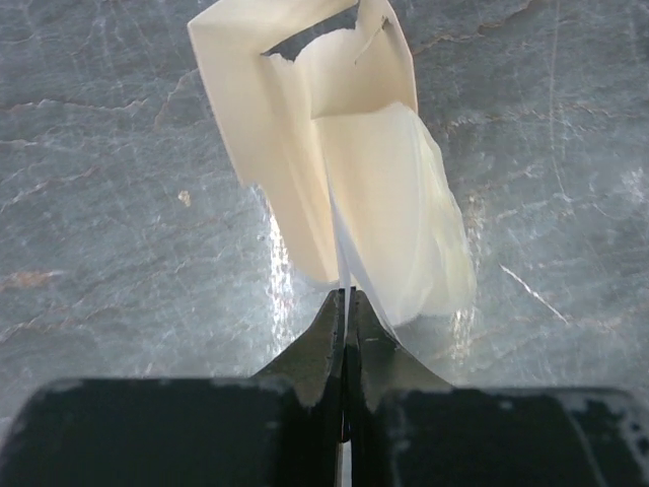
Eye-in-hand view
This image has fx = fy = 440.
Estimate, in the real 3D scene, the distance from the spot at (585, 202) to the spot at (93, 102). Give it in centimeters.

29.8 cm.

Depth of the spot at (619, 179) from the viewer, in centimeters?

25.9 cm.

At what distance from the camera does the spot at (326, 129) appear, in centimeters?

17.5 cm.

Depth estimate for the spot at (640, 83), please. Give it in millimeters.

243 mm.

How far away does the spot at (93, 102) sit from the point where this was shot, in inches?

10.0 in.

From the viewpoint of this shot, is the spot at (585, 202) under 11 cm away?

No.

